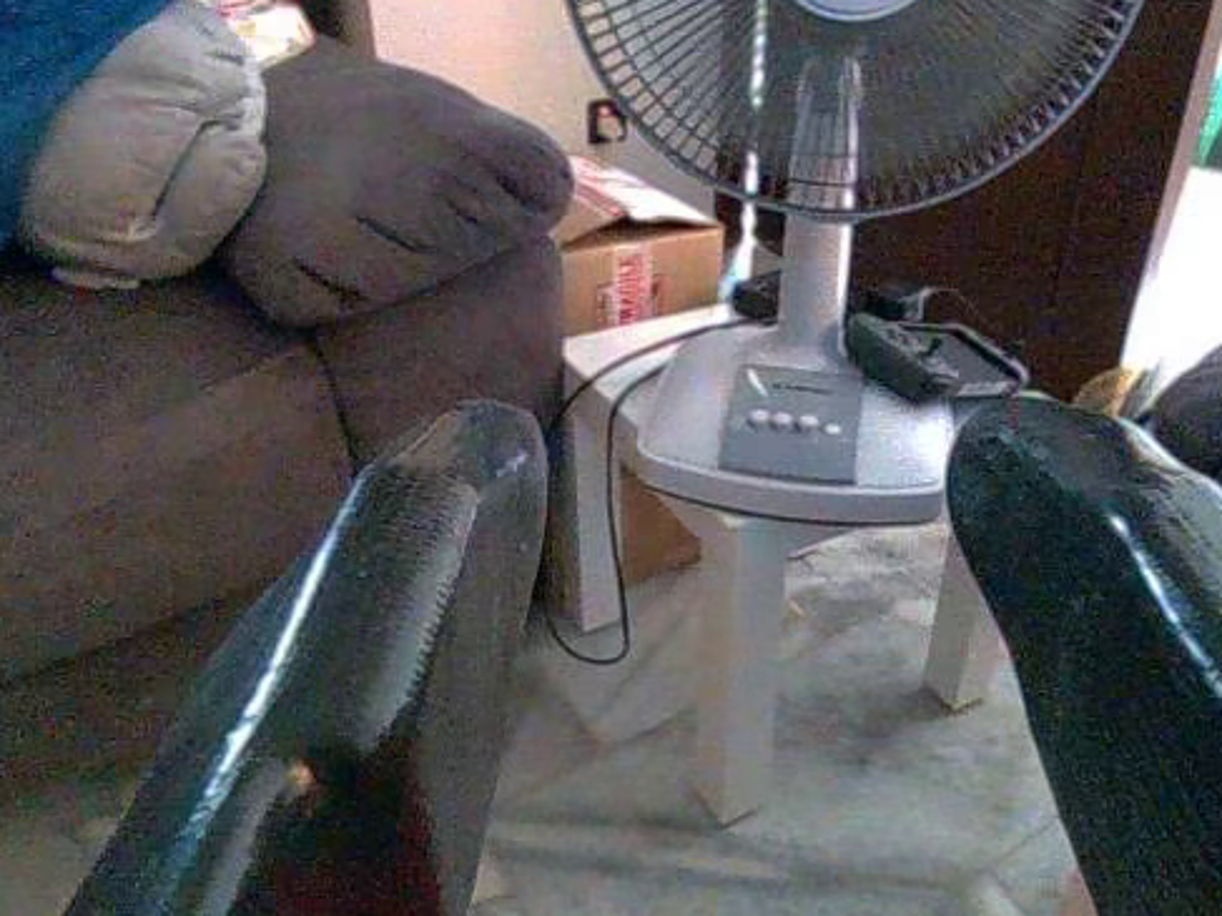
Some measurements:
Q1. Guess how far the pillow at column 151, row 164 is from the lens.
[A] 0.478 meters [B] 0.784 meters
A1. [B]

